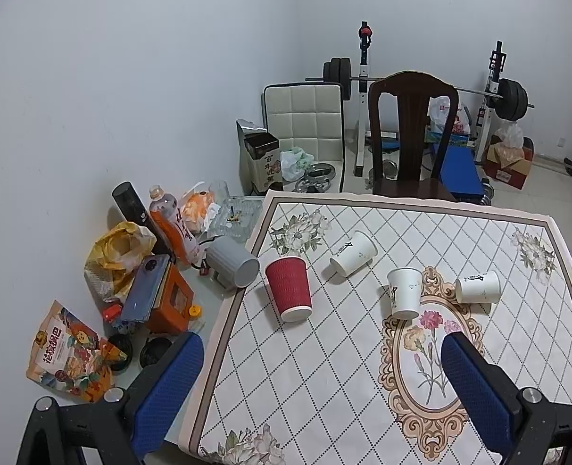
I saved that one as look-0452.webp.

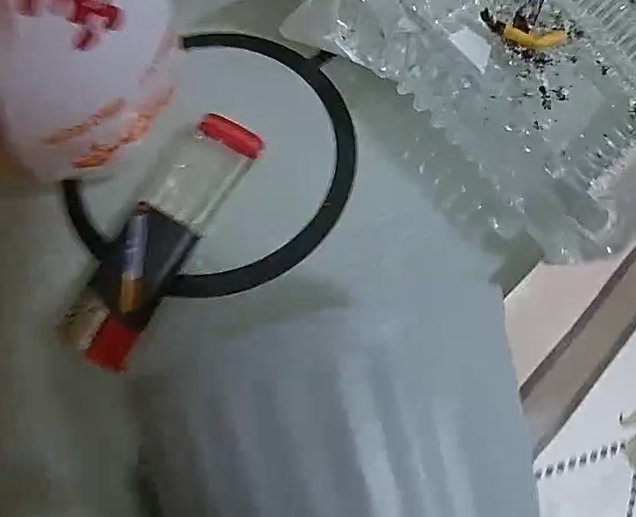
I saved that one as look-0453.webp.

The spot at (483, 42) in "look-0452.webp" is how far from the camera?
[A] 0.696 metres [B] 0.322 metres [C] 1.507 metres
[C]
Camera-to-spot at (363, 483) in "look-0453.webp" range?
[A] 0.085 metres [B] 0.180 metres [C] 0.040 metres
[A]
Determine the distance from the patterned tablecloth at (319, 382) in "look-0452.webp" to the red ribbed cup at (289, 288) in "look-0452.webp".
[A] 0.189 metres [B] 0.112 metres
[A]
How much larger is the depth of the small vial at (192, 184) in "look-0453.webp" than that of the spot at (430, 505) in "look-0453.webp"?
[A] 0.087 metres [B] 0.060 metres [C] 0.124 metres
[A]
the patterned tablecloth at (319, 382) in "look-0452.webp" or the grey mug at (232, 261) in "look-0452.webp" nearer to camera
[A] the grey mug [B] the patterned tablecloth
[B]
